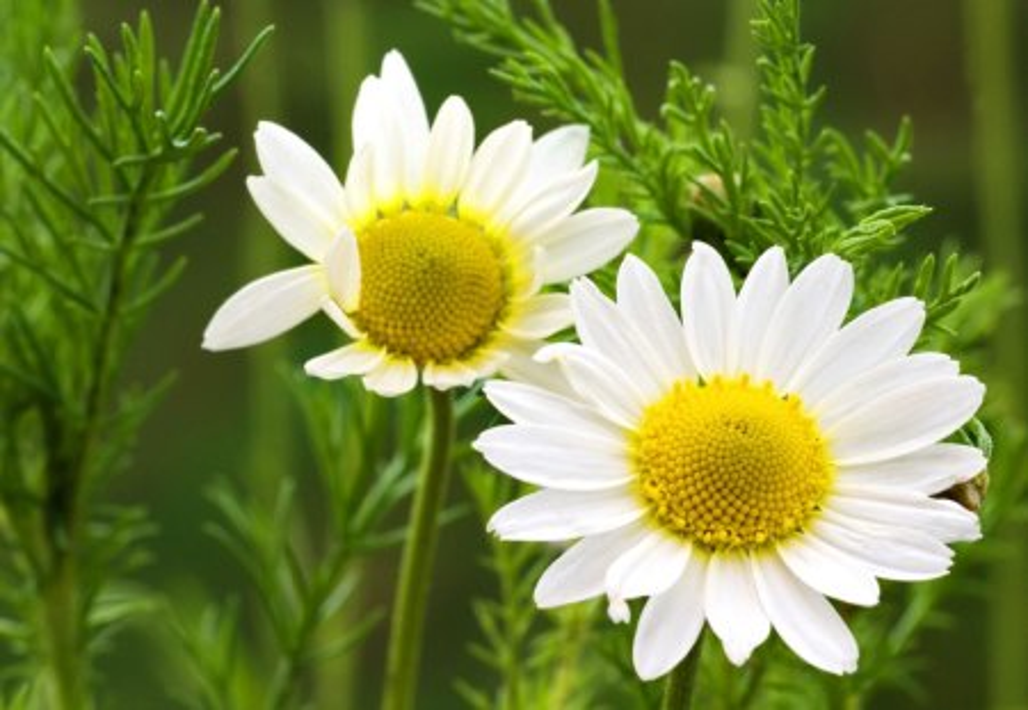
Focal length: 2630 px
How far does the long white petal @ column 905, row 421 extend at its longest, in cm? 1.1 cm.
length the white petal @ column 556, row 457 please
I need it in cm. 1.1 cm.
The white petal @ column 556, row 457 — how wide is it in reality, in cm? 0.4 cm.
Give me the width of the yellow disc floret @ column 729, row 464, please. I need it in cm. 1.4 cm.
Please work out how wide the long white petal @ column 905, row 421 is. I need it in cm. 0.4 cm.
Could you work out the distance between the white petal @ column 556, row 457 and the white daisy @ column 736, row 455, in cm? 1.4 cm.
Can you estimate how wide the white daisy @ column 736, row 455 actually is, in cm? 3.4 cm.
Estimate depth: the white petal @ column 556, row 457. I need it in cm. 18.2 cm.
